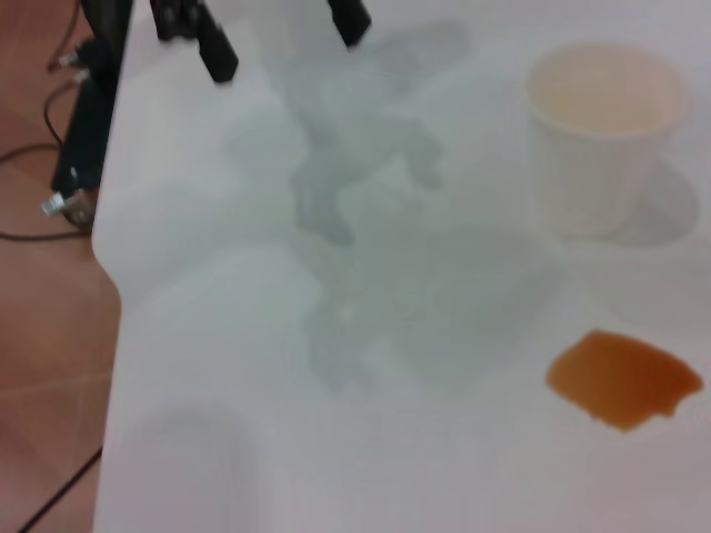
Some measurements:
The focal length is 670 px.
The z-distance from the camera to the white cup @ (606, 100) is 36 centimeters.
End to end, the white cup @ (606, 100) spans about 10 centimeters.
